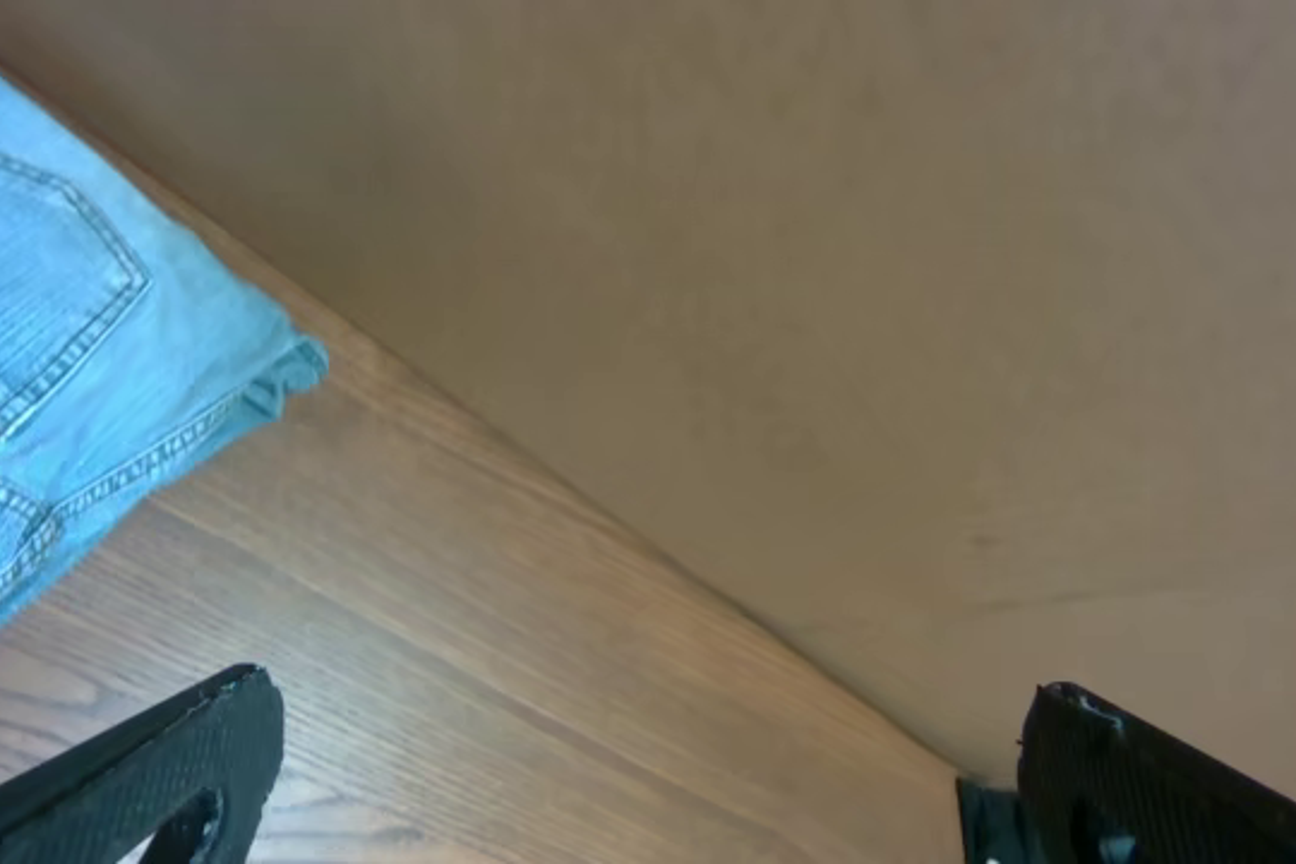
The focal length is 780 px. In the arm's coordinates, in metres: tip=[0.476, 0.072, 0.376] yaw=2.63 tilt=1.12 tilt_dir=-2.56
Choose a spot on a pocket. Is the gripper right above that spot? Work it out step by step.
Pocket: at (18, 279)
Spot straight below the gripper: (58, 789)
Offset right in the picture ~ -0.087 m
Offset up in the picture ~ 0.209 m
Picture right, in the arm's axes = (cos(yaw), sin(yaw)) = (cos(2.63), sin(2.63)) = (-0.872, 0.490)
Picture up, in the arm's axes = (-sin(yaw), cos(yaw)) = (-0.490, -0.872)
Move = offset right * picture right + offset up * picture up = -0.087 * (-0.872, 0.490) + 0.209 * (-0.490, -0.872) = (-0.027, -0.225) m
New position = tip + move = (0.476, 0.072) + (-0.027, -0.225) = (0.449, -0.153) m
Length of the move = sqrt((-0.027)**2 + (-0.225)**2) = 0.227 m
Lined up (within 0.02 m)? 0.227 >= 0.02, so no
